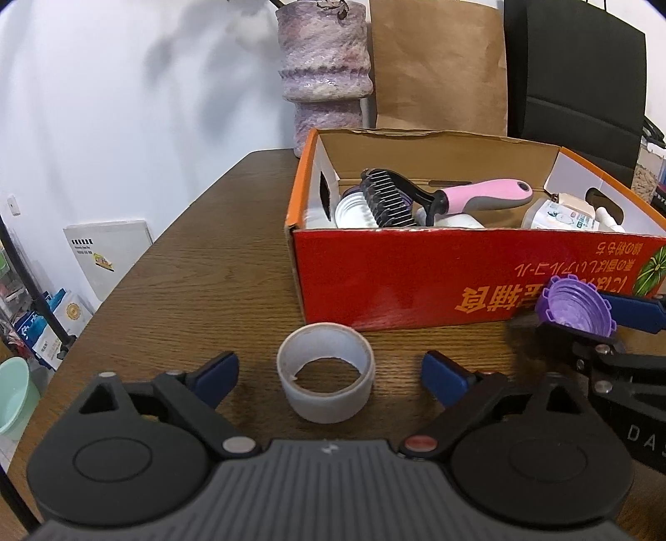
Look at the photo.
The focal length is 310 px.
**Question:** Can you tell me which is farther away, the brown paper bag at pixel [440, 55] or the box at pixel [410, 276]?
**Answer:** The brown paper bag is the more distant one.

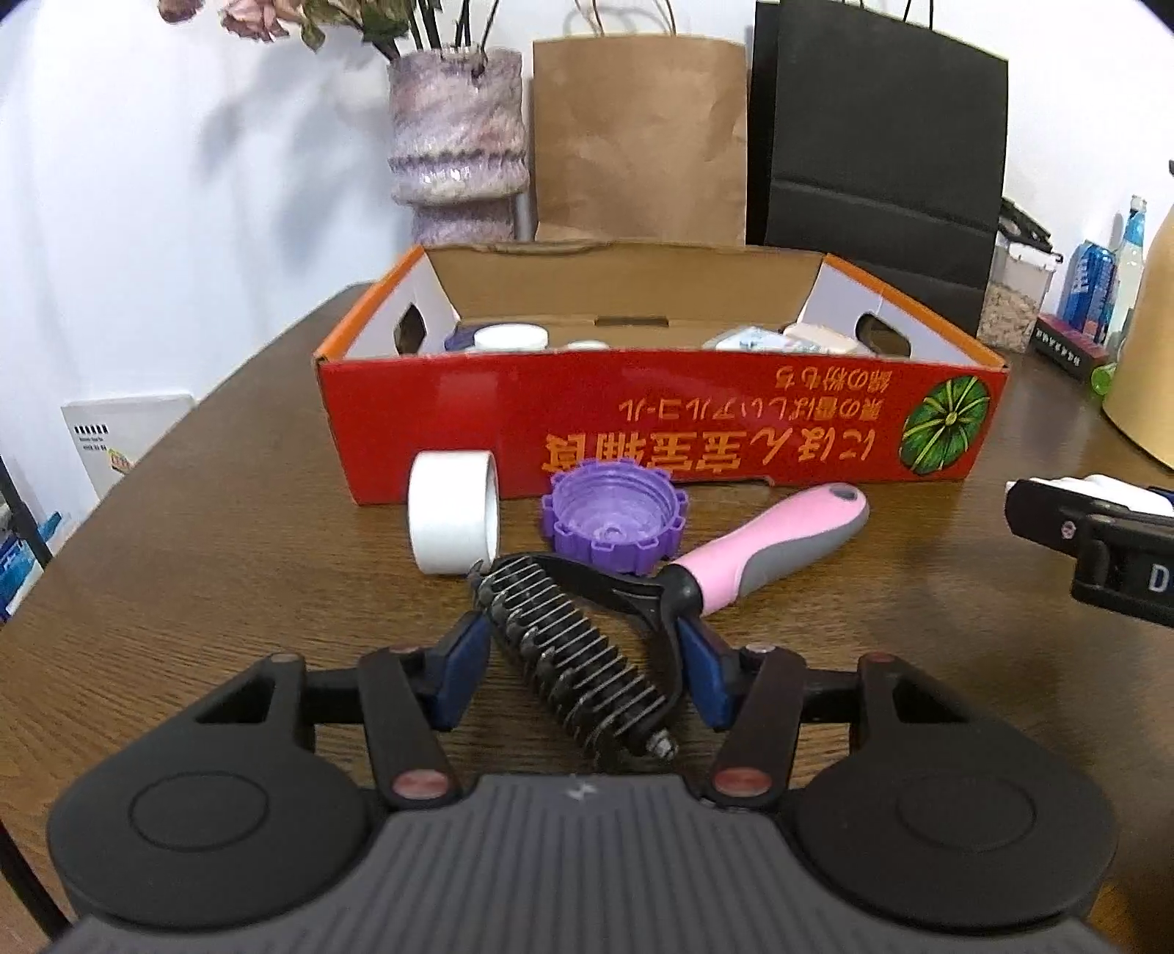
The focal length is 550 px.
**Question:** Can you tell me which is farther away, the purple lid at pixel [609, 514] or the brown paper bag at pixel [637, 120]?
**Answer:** The brown paper bag is the more distant one.

